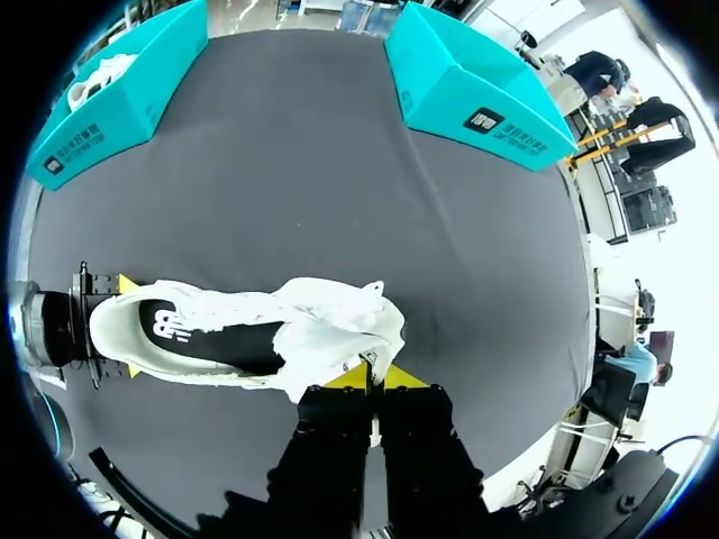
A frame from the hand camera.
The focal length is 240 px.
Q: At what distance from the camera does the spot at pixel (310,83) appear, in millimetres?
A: roughly 266 millimetres
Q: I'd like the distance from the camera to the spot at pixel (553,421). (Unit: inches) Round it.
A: roughly 15 inches
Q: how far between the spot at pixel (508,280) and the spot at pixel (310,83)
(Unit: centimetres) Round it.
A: roughly 45 centimetres
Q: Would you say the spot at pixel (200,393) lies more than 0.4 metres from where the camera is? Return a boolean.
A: false
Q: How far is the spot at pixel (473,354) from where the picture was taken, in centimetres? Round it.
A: roughly 31 centimetres
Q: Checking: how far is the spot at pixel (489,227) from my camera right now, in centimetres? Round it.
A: roughly 35 centimetres
